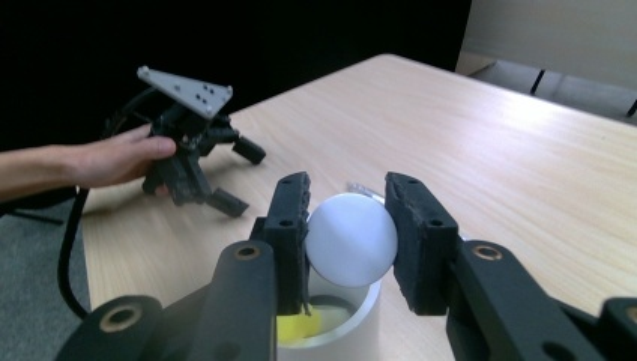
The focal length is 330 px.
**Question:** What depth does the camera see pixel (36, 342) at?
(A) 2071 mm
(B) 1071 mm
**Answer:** B

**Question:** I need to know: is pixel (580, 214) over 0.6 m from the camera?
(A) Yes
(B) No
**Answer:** B

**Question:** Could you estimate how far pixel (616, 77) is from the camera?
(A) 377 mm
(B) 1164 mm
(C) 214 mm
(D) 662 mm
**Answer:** B

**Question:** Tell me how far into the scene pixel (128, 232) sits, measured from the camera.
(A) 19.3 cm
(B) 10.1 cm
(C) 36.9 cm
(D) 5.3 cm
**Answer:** C

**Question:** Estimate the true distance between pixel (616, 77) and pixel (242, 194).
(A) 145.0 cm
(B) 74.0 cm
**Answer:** A

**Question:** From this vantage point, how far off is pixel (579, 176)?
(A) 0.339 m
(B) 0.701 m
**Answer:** A

